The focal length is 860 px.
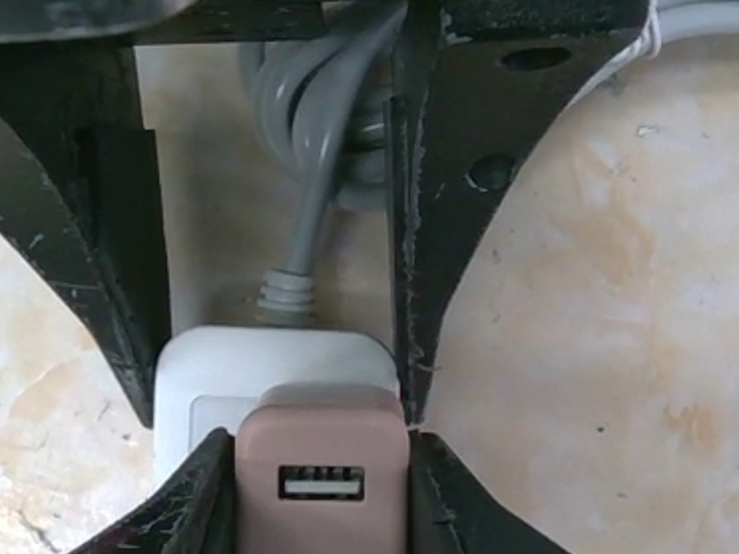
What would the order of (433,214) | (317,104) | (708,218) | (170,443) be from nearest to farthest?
1. (433,214)
2. (170,443)
3. (317,104)
4. (708,218)

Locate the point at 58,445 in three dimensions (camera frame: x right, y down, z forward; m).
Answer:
(-0.073, 0.040, 0.199)

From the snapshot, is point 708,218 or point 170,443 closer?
point 170,443

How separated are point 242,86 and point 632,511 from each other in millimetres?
137

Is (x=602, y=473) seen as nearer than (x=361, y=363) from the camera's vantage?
No

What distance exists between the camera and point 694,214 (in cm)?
20.8

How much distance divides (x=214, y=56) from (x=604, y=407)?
0.407 feet

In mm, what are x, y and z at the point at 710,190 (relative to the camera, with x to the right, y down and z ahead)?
(81, -20, 208)

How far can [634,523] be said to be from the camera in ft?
0.667

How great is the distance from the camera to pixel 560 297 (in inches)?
8.09

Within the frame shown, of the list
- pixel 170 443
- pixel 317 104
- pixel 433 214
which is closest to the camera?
pixel 433 214

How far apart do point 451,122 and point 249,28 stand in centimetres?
6.5

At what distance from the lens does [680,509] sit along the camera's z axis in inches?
8.03

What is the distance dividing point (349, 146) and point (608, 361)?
3.12 inches

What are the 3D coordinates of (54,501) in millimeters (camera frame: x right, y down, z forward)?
(-74, 53, 198)

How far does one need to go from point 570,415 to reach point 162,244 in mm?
102

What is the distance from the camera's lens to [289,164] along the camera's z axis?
0.198 meters

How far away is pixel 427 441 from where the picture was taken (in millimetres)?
134

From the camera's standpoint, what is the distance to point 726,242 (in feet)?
0.682

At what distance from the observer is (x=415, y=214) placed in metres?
0.134

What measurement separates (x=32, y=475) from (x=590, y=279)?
140 mm

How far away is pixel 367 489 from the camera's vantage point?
12.3 cm

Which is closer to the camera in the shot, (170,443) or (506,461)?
(170,443)
